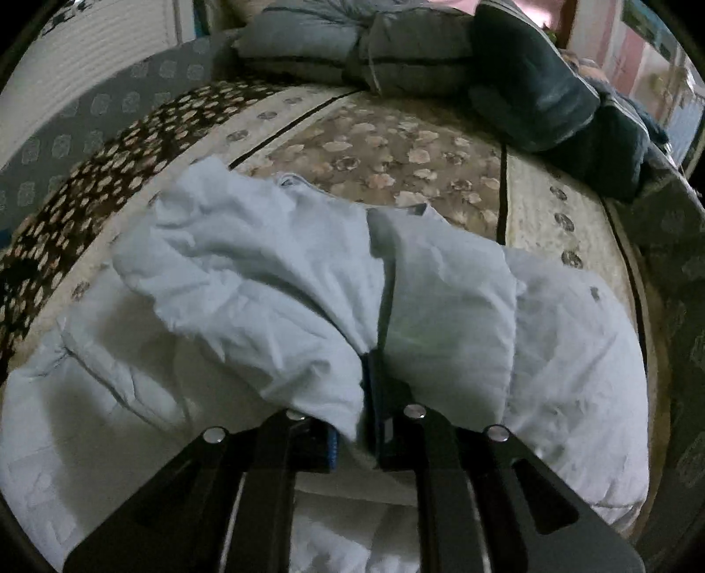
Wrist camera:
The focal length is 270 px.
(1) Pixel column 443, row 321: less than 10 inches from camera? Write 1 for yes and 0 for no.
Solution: 1
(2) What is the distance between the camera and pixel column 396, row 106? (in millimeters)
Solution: ~537 millimeters
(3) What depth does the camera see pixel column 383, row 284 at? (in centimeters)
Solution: ~13.1 centimeters
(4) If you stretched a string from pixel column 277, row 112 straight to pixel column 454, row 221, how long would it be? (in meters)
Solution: ~0.466 meters
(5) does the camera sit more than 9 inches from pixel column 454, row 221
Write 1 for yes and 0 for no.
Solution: 1
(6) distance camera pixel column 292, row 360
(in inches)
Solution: ~3.6 inches
